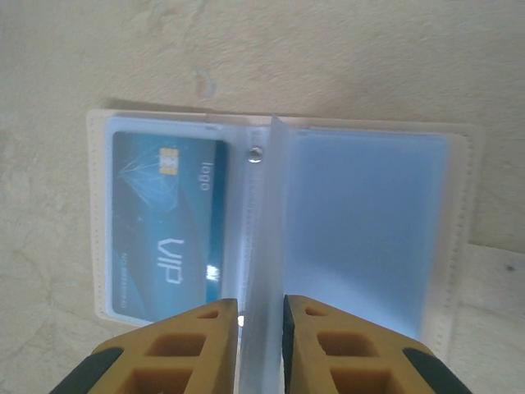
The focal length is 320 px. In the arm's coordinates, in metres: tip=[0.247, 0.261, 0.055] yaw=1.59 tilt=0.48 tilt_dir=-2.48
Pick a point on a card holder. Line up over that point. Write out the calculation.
Card holder: at (374, 196)
Going straight down, the gripper lands at: (293, 268)
Error right in the image ~ 0.031 m
Error up in the image ~ 0.031 m
Image right, in the arm's axes = (cos(yaw), sin(yaw)) = (cos(1.59), sin(1.59)) = (-0.019, 1.000)
Image up, in the arm's axes = (-sin(yaw), cos(yaw)) = (-1.000, -0.019)
Move = error right * image right + error up * image up = 0.031 * (-0.019, 1.000) + 0.031 * (-1.000, -0.019) = (-0.032, 0.030) m
Goal = tip + move = (0.247, 0.261) + (-0.032, 0.030) = (0.215, 0.291) m
Length of the move = sqrt((-0.032)**2 + 0.030**2) = 0.044 m
Already lined up (within 0.02 m)? 0.044 >= 0.02, so no
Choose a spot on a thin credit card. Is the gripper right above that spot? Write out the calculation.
Thin credit card: at (166, 184)
Going straight down, the gripper lands at: (293, 268)
Error right in the image ~ -0.054 m
Error up in the image ~ 0.034 m
Image right, in the arm's axes = (cos(yaw), sin(yaw)) = (cos(1.59), sin(1.59)) = (-0.019, 1.000)
Image up, in the arm's axes = (-sin(yaw), cos(yaw)) = (-1.000, -0.019)
Move = error right * image right + error up * image up = -0.054 * (-0.019, 1.000) + 0.034 * (-1.000, -0.019) = (-0.033, -0.055) m
Goal = tip + move = (0.247, 0.261) + (-0.033, -0.055) = (0.214, 0.206) m
Length of the move = sqrt((-0.033)**2 + (-0.055)**2) = 0.064 m
Lined up (within 0.02 m)? 0.064 >= 0.02, so no
